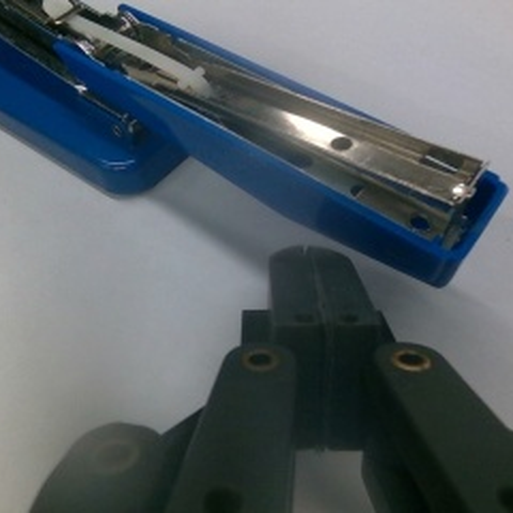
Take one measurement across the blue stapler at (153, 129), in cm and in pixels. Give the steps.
Actual span ~ 4.6 cm
Edges: (125, 194), (193, 37)
Span in the image = sqrt((193 - 125)**2 + (194 - 37)**2) = 171 px
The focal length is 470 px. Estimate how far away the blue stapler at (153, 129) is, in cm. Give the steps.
Distance from the camera = focal length * actual span / span in the image = 470 * 4.6 / 171 = 12.6 cm
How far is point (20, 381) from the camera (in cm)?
10.6
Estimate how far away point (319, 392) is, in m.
0.07
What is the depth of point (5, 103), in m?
0.14
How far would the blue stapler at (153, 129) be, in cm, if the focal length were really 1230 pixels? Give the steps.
Distance from the camera = focal length * actual span / span in the image = 1230 * 4.6 / 171 = 33.1 cm
